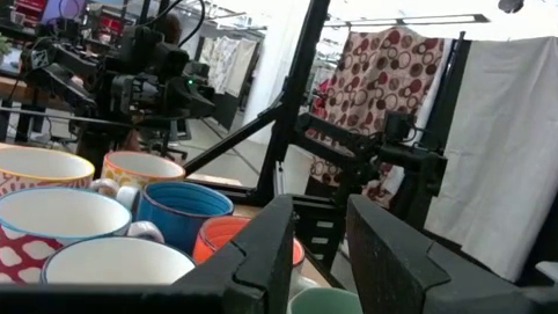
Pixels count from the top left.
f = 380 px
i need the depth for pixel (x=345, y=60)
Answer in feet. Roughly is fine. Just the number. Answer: 11
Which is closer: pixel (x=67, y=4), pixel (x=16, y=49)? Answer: pixel (x=16, y=49)
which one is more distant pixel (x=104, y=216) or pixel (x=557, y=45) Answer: pixel (x=557, y=45)
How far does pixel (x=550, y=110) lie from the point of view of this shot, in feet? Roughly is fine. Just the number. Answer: 6
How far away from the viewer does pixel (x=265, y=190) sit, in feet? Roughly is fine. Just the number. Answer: 3
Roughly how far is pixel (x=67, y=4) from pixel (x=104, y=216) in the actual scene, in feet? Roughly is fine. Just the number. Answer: 9
